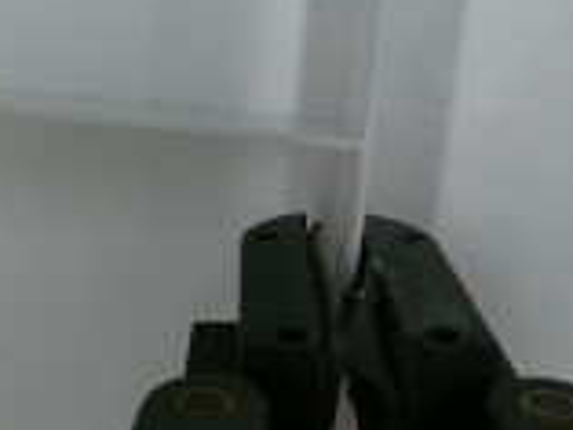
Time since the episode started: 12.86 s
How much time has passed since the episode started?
12.86 seconds
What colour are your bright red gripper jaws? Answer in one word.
Black
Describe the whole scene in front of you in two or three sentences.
My dark gripper jaws reach in from the bottom of the view, with a thin, pale edge between them. That edge meets another thin strip running off to the left, and they look like the walls or dividers of a whitish, translucent container. The surroundings are plain white and grey, and the picture is a little blurry.
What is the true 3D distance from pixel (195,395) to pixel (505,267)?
Best guess: 10.9 cm.
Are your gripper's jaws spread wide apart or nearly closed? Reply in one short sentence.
The jaws are nearly closed around a thin, pale upright edge.
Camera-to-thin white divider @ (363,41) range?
Roughly 16.4 cm from the viewpoint.
